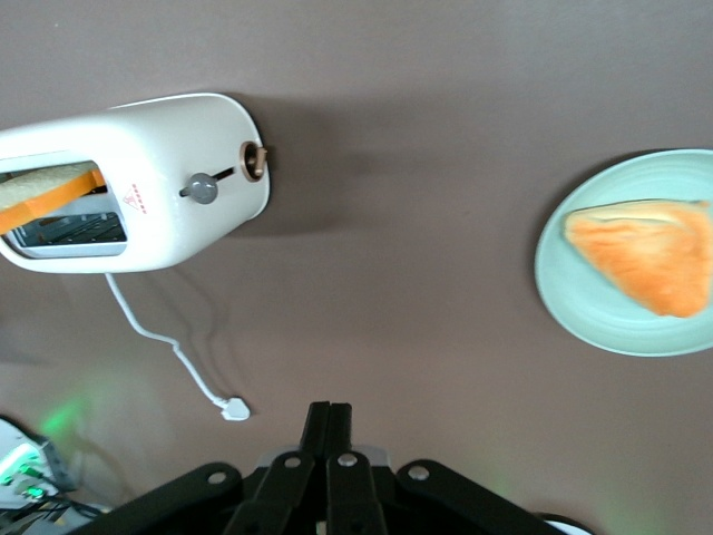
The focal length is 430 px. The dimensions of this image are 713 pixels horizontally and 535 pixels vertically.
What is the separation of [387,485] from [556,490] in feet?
1.84

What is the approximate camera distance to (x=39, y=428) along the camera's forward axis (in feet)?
2.82

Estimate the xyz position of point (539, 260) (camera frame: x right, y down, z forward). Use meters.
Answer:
(0.168, -0.008, 0.404)

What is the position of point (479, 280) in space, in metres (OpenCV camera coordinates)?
(0.124, 0.012, 0.453)

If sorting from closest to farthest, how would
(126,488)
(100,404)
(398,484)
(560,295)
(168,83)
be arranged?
(398,484) < (560,295) < (168,83) < (100,404) < (126,488)

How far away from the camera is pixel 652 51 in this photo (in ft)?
1.08

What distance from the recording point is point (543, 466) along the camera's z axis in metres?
0.54

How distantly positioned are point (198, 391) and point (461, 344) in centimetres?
41.9

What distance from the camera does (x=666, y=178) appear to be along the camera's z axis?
0.36m

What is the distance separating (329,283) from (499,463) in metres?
0.33

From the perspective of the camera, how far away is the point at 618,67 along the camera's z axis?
33.9 cm

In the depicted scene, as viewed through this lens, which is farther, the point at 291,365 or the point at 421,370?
the point at 291,365

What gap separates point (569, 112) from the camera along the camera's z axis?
36.2cm

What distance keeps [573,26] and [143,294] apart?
0.59 metres

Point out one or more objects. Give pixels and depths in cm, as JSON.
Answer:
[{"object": "toaster", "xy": [168, 167], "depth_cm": 32.1}, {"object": "button", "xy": [202, 187], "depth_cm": 32.5}]

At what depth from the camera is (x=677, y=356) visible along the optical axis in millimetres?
429

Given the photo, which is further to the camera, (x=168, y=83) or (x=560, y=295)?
(x=168, y=83)

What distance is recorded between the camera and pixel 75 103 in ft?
1.63
